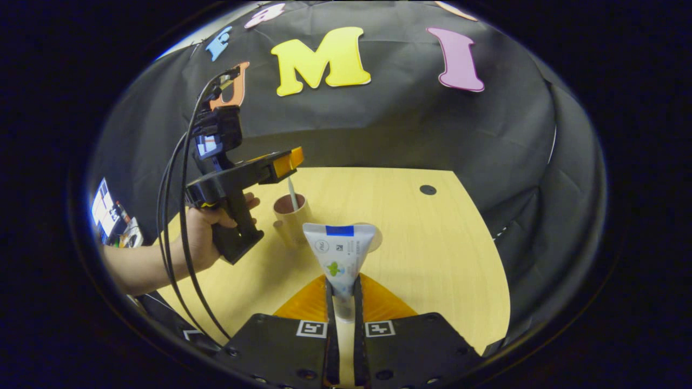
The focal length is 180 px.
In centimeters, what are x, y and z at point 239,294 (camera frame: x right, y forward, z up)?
(-21.1, 23.8, -22.0)

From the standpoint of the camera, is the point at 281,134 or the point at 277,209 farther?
the point at 281,134

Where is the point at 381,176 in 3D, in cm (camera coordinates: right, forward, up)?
(11.7, 56.6, 6.9)

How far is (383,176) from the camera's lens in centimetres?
56.5

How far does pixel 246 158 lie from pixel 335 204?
53.7 centimetres

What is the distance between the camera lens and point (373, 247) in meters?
0.334

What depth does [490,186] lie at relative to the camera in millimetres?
507

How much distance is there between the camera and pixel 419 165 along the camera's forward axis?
1.918 feet

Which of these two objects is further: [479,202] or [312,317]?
[479,202]

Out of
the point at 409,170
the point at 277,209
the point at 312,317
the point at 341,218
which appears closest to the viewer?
the point at 312,317

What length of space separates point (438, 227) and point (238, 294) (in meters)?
0.465

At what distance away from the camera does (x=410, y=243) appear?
333 millimetres

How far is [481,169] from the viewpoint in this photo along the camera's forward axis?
495 millimetres

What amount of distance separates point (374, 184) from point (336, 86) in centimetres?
39.6

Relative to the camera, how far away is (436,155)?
53.9 cm

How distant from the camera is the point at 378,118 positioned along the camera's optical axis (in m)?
0.510

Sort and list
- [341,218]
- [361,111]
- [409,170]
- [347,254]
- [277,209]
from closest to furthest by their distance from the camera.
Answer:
[347,254] < [277,209] < [341,218] < [361,111] < [409,170]

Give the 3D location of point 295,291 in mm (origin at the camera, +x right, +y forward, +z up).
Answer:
(-91, 256, -196)

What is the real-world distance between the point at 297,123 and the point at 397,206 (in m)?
0.475

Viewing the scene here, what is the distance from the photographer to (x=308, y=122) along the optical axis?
568mm

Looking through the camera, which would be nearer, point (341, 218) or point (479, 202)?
point (341, 218)

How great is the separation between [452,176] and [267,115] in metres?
0.755

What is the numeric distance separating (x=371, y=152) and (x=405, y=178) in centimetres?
15.7
